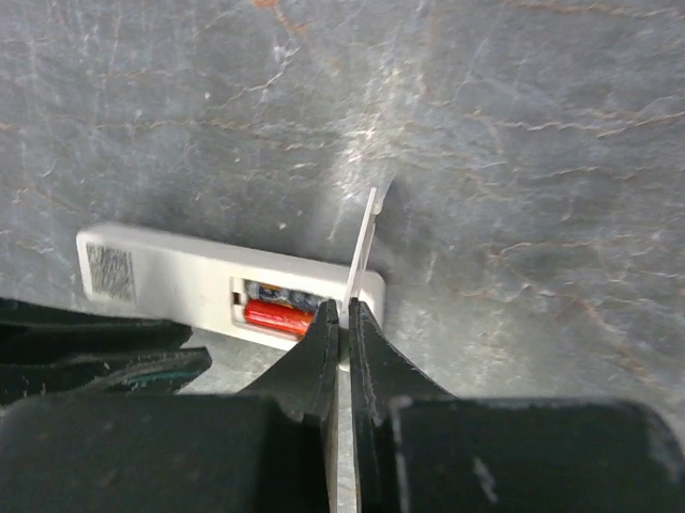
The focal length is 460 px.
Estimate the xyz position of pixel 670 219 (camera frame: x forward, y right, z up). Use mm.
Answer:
(144, 104, 12)

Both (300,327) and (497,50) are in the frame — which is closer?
(497,50)

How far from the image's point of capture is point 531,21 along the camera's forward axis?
143mm

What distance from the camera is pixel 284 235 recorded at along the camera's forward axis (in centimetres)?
20.1

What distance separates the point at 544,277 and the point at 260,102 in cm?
12.8

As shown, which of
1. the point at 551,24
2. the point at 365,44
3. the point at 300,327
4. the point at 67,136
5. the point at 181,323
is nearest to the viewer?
the point at 551,24

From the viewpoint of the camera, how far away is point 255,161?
19.6 centimetres

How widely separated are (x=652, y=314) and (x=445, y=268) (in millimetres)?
71

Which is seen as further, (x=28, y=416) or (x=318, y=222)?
(x=318, y=222)

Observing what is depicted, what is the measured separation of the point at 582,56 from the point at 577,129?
0.02 m

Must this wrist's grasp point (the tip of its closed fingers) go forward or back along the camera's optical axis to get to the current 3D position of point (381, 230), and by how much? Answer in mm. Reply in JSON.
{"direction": "forward", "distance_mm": 33}

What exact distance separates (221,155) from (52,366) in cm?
10.3

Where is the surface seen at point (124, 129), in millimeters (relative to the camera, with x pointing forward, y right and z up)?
(218, -102, 60)

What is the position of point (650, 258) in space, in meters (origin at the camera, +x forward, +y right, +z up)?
(0.149, 0.101, -0.001)

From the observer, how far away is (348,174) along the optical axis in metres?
0.18

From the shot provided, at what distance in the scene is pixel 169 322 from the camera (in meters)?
0.21

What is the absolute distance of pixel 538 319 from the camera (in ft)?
0.56

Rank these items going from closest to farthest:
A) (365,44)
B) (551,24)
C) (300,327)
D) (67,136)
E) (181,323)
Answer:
(551,24)
(365,44)
(300,327)
(181,323)
(67,136)

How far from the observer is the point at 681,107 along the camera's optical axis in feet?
0.44

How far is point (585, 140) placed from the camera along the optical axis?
5.78 inches

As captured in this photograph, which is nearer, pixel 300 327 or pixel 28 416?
pixel 28 416

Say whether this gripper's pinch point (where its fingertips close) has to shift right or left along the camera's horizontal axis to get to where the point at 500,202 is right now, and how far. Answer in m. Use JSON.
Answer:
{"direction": "right", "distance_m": 0.055}

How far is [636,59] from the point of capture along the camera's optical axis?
136 millimetres

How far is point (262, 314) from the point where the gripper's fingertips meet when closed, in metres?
0.05

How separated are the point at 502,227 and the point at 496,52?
2.30 inches

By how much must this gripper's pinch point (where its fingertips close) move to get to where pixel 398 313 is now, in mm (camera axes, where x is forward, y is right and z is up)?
(41, 22, -6)

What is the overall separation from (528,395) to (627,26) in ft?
0.43
